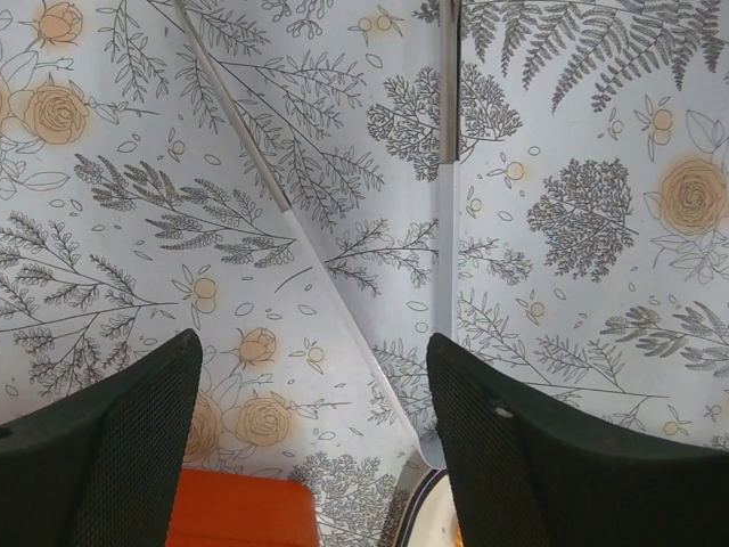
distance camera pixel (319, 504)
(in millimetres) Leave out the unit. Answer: 256
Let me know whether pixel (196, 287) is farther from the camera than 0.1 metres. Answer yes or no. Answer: yes
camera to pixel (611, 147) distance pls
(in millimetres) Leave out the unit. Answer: 259
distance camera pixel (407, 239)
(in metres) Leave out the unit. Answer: 0.247
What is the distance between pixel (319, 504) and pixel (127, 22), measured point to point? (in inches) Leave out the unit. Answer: 10.0
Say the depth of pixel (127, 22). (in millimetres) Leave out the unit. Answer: 212
